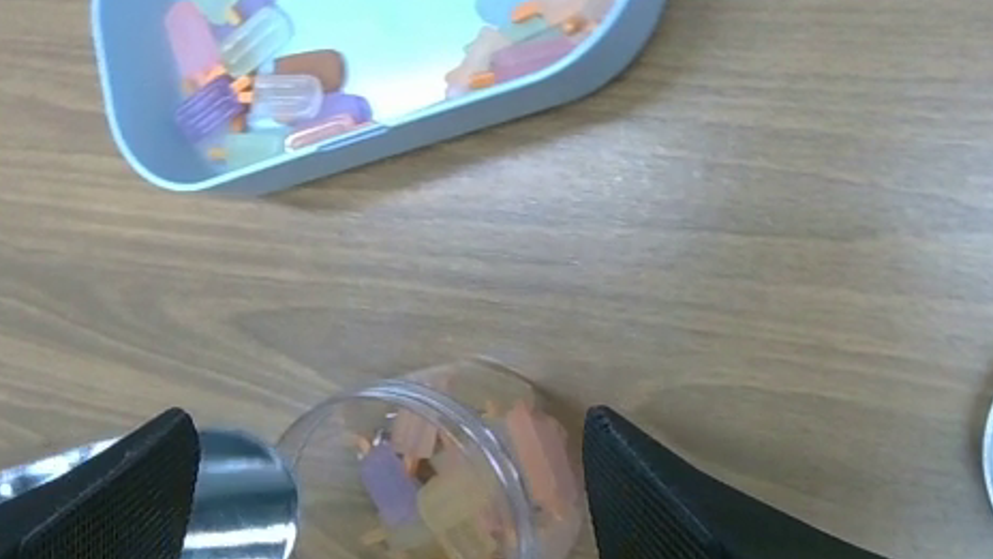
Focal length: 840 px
Question: The jar seen at (x=439, y=472) within 2.5 inches of the fingers' ends? Yes or no?
Answer: no

Question: Where does the scoop seen at (x=245, y=519) sit, left or right, with respect to the gripper?
Answer: left

Question: Tell me the distance between the camera and the scoop seen at (x=245, y=519). Roughly is fine.
Answer: 7 inches

